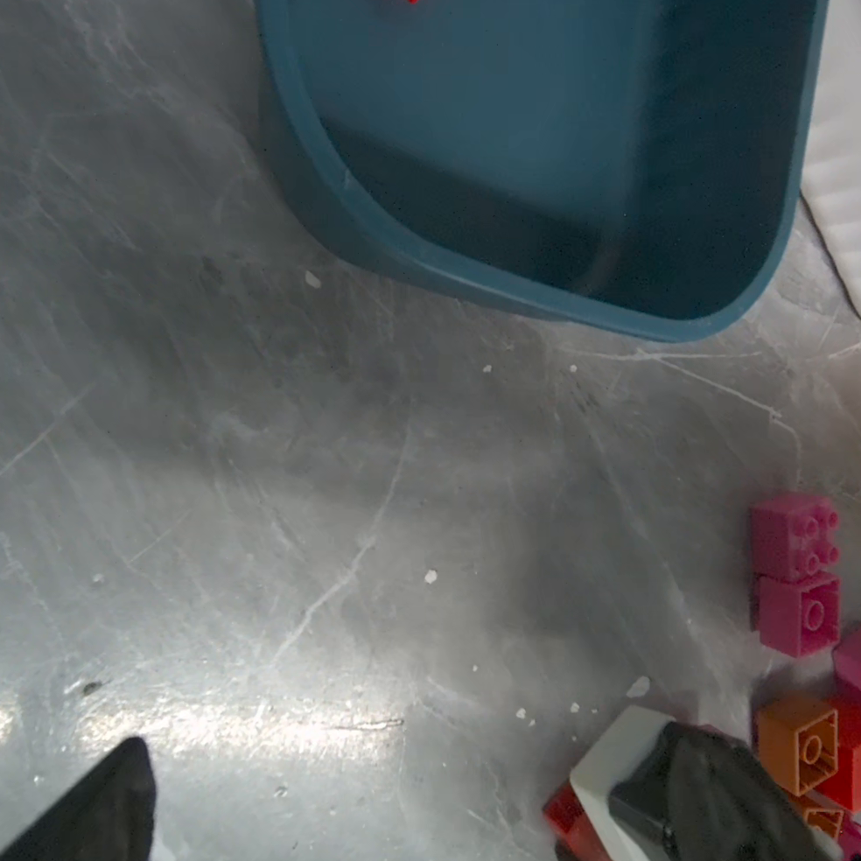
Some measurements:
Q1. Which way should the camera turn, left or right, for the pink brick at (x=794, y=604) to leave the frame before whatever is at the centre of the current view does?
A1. left

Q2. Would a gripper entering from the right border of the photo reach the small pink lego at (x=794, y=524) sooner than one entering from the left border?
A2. yes

